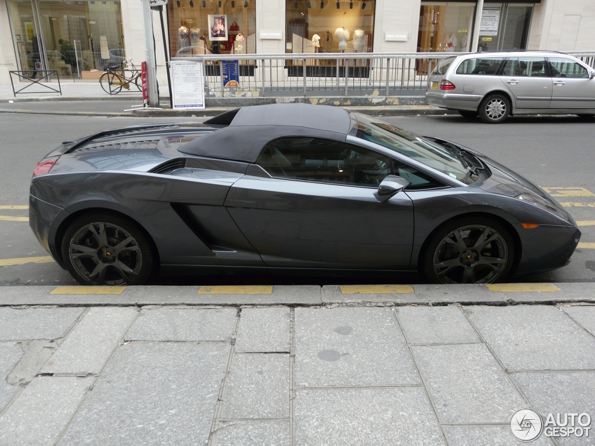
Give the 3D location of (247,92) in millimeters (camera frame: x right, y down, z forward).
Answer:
(-1414, -3713, 14586)

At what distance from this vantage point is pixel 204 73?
1399 centimetres

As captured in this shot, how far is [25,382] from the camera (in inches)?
105

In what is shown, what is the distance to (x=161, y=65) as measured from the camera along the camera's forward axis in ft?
65.4

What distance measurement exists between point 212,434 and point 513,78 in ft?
38.0

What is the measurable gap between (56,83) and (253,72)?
411 inches

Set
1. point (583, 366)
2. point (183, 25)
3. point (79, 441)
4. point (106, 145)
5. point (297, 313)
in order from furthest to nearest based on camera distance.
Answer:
point (183, 25)
point (106, 145)
point (297, 313)
point (583, 366)
point (79, 441)

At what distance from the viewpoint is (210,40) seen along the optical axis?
19984mm

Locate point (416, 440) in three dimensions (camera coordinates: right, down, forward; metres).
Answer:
(0.53, 0.97, 2.29)

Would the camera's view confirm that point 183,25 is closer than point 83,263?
No

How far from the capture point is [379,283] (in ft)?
13.7

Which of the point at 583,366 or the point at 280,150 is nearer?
the point at 583,366

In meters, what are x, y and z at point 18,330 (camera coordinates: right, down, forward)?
(-1.72, 0.66, 3.16)

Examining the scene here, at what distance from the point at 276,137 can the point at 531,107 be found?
10022 mm

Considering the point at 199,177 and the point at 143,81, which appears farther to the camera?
the point at 143,81

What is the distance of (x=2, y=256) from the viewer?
4.73m

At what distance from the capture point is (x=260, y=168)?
3715 mm

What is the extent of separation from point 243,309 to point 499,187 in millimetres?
2098

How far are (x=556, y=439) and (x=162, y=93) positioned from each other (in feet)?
56.6

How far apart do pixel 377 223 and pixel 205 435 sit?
75.5 inches

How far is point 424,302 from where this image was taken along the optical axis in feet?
11.4

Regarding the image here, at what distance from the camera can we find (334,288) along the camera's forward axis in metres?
3.70

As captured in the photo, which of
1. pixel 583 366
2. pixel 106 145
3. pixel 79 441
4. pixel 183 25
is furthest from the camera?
pixel 183 25
